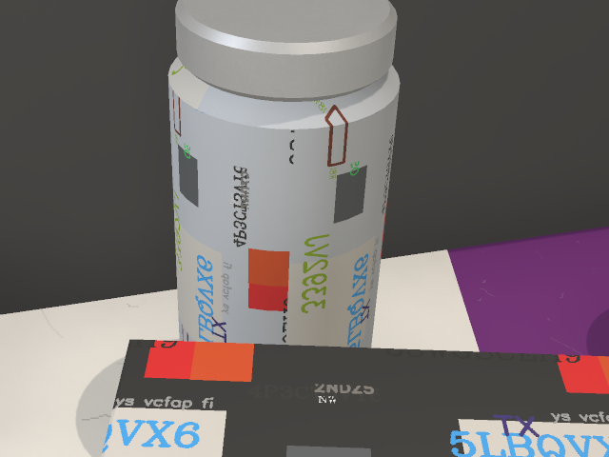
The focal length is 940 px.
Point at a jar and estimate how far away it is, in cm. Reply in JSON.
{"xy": [281, 168], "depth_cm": 22.9}
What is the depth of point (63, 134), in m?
0.31
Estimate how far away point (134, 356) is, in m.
0.21
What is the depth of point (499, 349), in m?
0.34
